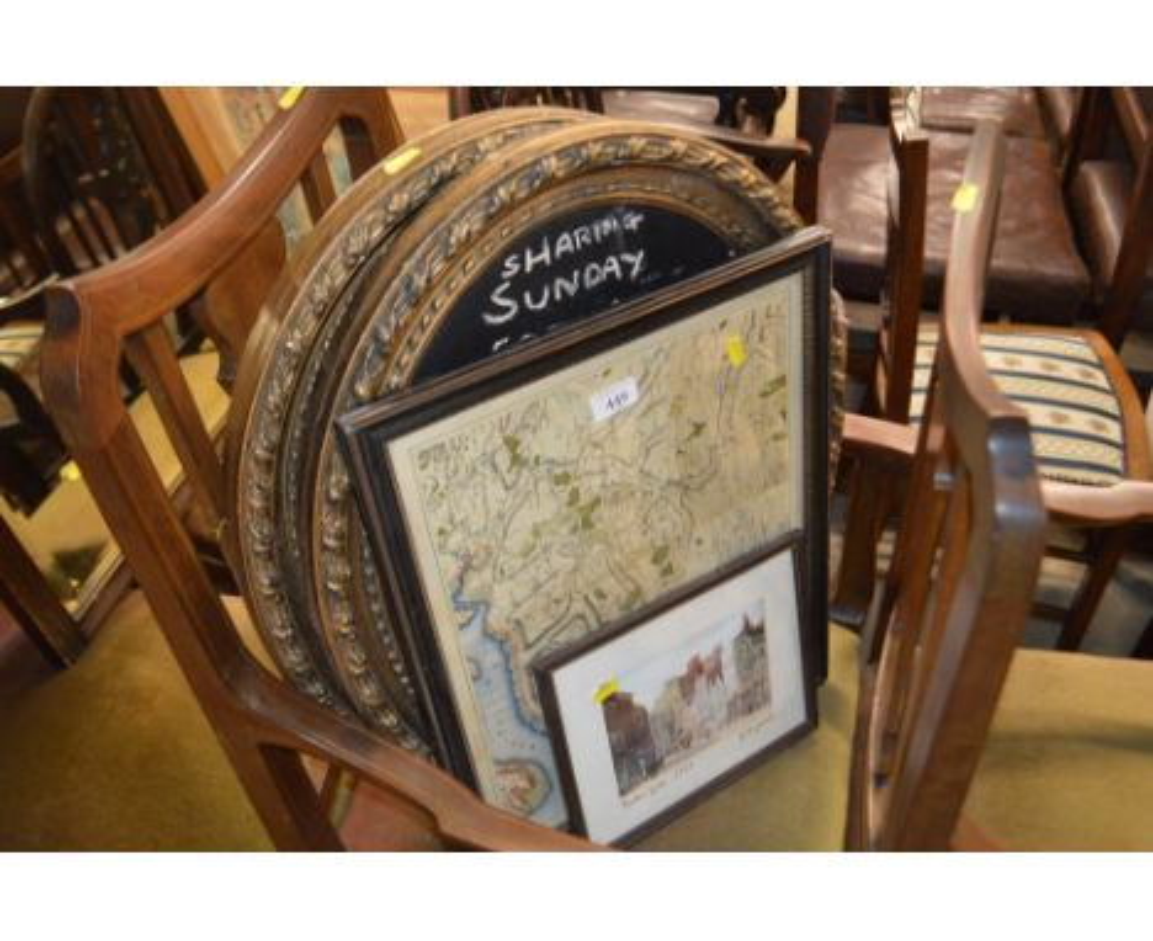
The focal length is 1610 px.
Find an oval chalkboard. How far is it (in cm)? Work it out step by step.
Position in the image: (461, 316)
Endpoints: (259, 617), (654, 129)
Size in pixels = sqrt((654 - 259)^2 + (617 - 129)^2) = 628 px
True size ≈ 50.6 cm
Depth = focal length * true size / size in pixels = 1610 * 50.6 / 628 = 129.7 cm
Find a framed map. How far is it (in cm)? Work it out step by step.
Position in the image: (592, 491)
Endpoints: (410, 663), (824, 279)
Size in pixels = sqrt((824 - 410)^2 + (663 - 279)^2) = 565 px
True size ≈ 49.7 cm
Depth = focal length * true size / size in pixels = 1610 * 49.7 / 565 = 141.6 cm
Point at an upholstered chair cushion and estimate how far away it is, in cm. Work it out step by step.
Position in the image: (1021, 225)
Endpoints: (821, 183), (1085, 267)
Size in pixels = sqrt((1085 - 821)^2 + (267 - 183)^2) = 277 px
True size ≈ 43.9 cm
Depth = focal length * true size / size in pixels = 1610 * 43.9 / 277 = 255.2 cm
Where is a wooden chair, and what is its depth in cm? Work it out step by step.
Position in the image: (156, 518)
Endpoints: (163, 237), (311, 843)
Size in pixels = sqrt((311 - 163)^2 + (843 - 237)^2) = 624 px
True size ≈ 49.6 cm
Depth = focal length * true size / size in pixels = 1610 * 49.6 / 624 = 128.0 cm
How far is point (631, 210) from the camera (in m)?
1.337
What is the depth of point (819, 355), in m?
1.486
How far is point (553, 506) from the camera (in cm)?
140.7
